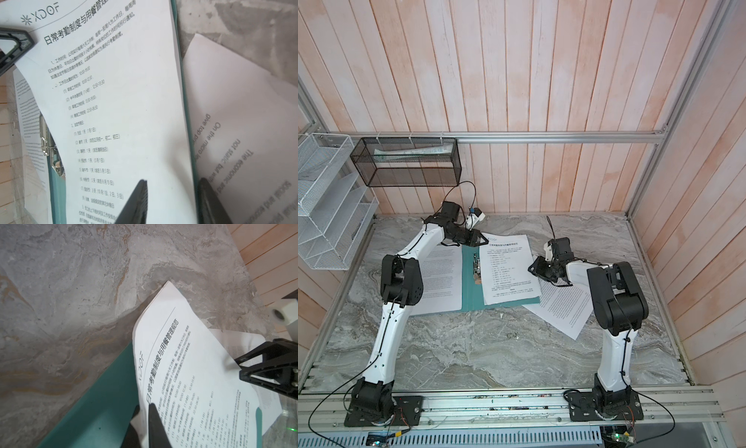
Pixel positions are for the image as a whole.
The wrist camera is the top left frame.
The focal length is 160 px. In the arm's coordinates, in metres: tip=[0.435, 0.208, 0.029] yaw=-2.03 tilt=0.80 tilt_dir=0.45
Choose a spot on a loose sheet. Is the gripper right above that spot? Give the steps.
Loose sheet: at (278, 141)
Spot straight below the gripper: (184, 179)
Error right in the picture ≈ 0.051 m
Error up in the picture ≈ 0.032 m
Picture right, in the arm's axes = (cos(yaw), sin(yaw)) = (cos(-2.03), sin(-2.03)) = (-0.443, -0.896)
Picture up, in the arm's axes = (-sin(yaw), cos(yaw)) = (0.896, -0.443)
Move = error right · picture right + error up · picture up = 0.051 · (-0.443, -0.896) + 0.032 · (0.896, -0.443) = (0.006, -0.060) m
Target = tip + move = (0.435, 0.208) + (0.006, -0.060) = (0.441, 0.148) m
Length of the move = √(0.006² + (-0.060)²) = 0.060 m
Lined up (within 0.02 m)? 0.060 ≥ 0.02, so no
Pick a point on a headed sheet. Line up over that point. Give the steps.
Headed sheet: at (114, 79)
Spot straight below the gripper: (184, 179)
Error right in the picture ≈ -0.072 m
Error up in the picture ≈ 0.064 m
Picture right, in the arm's axes = (cos(yaw), sin(yaw)) = (cos(-2.03), sin(-2.03)) = (-0.443, -0.896)
Picture up, in the arm's axes = (-sin(yaw), cos(yaw)) = (0.896, -0.443)
Move = error right · picture right + error up · picture up = -0.072 · (-0.443, -0.896) + 0.064 · (0.896, -0.443) = (0.089, 0.036) m
Target = tip + move = (0.435, 0.208) + (0.089, 0.036) = (0.524, 0.244) m
Length of the move = √(0.089² + 0.036²) = 0.096 m
Already lined up (within 0.02 m)? 0.096 ≥ 0.02, so no
